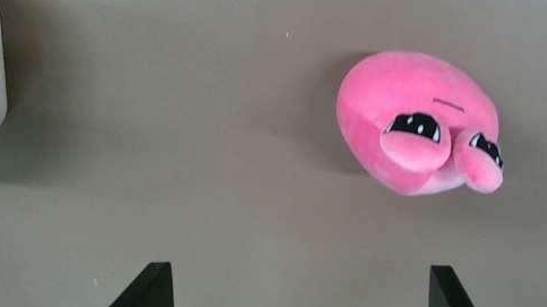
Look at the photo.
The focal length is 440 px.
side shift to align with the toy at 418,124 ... Right 8.9 centimetres
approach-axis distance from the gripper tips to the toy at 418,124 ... 23.5 centimetres
